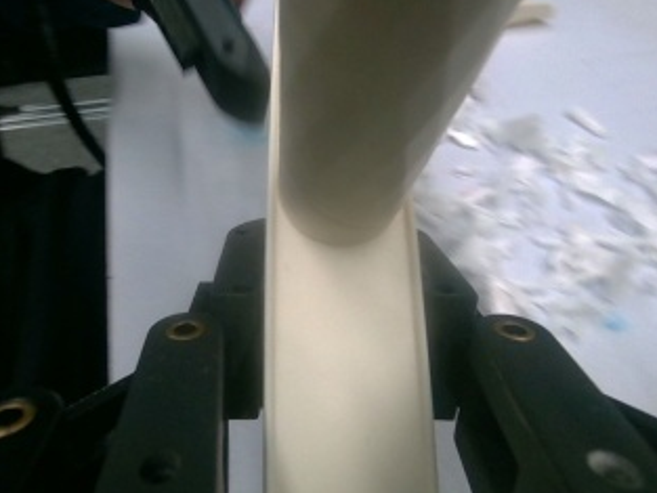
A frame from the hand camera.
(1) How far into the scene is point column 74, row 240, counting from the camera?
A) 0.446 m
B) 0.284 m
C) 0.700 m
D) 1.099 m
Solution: B
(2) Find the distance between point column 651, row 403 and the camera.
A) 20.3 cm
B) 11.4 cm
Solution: A
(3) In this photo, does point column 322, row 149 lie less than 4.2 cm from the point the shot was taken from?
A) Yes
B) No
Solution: B
